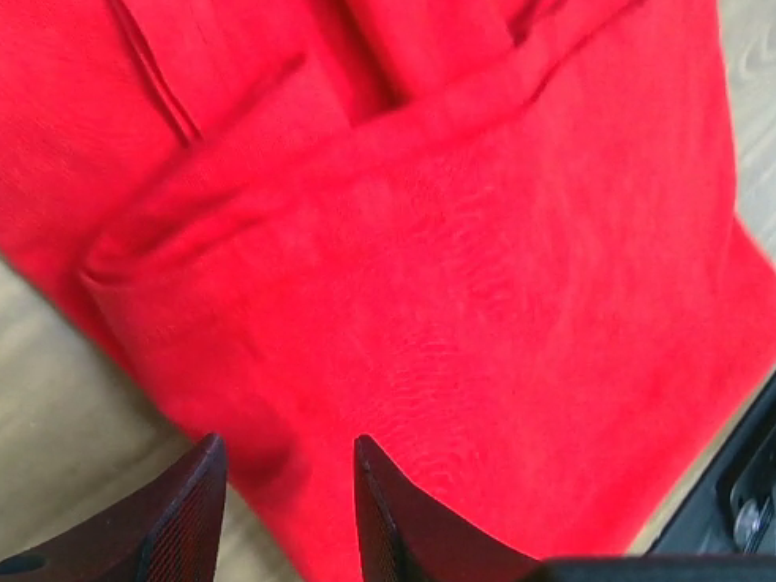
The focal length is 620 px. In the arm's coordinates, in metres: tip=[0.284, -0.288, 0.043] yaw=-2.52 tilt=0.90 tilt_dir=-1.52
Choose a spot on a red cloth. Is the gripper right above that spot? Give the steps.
Red cloth: at (422, 217)
Where the gripper would land: (255, 436)
Error right in the image ≈ 0.052 m
Error up in the image ≈ 0.057 m
Image right, in the arm's axes = (cos(yaw), sin(yaw)) = (cos(-2.52), sin(-2.52)) = (-0.813, -0.582)
Image up, in the arm's axes = (-sin(yaw), cos(yaw)) = (0.582, -0.813)
Move = error right × image right + error up × image up = 0.052 × (-0.813, -0.582) + 0.057 × (0.582, -0.813) = (-0.009, -0.077) m
New position = tip + move = (0.284, -0.288) + (-0.009, -0.077) = (0.275, -0.365) m
Length of the move = √((-0.009)² + (-0.077)²) = 0.078 m
Lined up (within 0.02 m)? 0.078 ≥ 0.02, so no
